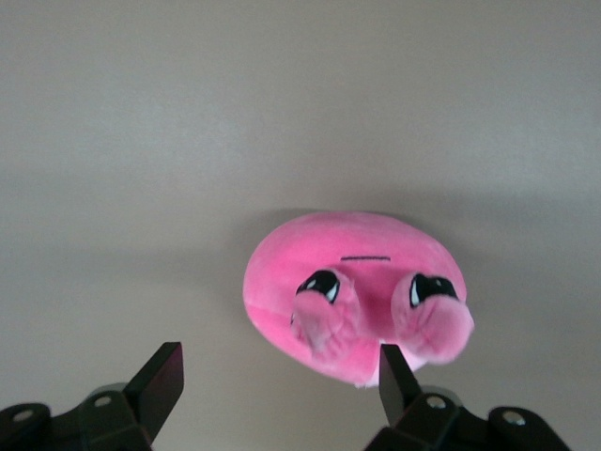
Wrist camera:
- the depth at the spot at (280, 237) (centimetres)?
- 30.2 cm.
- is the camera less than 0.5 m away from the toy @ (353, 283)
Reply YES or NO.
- YES.
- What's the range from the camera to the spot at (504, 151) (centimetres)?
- 36.6 cm.
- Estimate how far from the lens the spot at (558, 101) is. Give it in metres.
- 0.356 m.
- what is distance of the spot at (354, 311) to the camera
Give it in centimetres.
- 21.4 cm.
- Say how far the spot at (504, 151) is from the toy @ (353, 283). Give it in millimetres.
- 244 mm.
